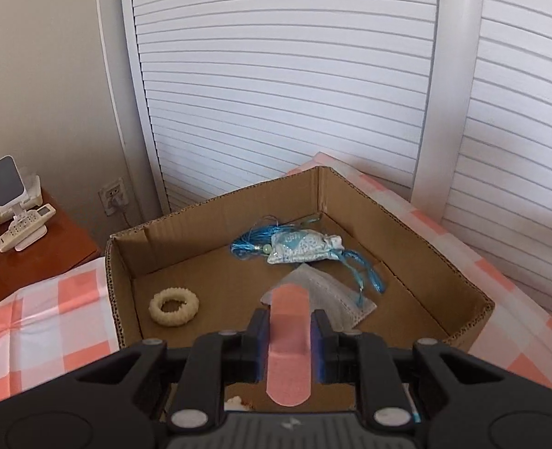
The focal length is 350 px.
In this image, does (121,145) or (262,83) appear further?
(121,145)

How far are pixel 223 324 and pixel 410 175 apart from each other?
353 mm

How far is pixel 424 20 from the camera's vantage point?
34.9cm

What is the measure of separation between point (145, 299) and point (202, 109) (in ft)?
1.68

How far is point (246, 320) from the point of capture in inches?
11.87

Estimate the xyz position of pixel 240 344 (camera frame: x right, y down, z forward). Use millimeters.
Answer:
(-11, 38, 104)

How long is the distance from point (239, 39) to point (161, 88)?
0.31 meters

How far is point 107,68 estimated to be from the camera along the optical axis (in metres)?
0.77

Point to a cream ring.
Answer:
[175,306]

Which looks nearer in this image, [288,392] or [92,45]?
[288,392]

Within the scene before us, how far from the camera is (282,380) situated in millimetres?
125

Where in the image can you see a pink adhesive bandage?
(289,341)

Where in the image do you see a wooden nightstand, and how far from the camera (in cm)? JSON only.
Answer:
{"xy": [17, 267], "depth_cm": 46.7}

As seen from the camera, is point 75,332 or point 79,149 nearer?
point 75,332

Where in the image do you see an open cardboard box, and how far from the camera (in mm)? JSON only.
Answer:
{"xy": [434, 257], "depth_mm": 267}

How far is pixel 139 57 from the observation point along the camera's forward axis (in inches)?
30.10

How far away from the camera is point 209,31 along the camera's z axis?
0.58 meters

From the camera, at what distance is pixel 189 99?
0.73 m

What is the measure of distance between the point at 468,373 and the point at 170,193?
3.324 ft

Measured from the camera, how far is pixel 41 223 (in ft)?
1.74

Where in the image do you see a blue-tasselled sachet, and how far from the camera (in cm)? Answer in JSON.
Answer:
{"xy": [307, 247], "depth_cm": 34.1}

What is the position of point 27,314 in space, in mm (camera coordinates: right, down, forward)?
(-296, 103, 319)

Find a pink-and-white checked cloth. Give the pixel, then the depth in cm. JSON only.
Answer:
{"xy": [50, 322], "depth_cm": 31.5}
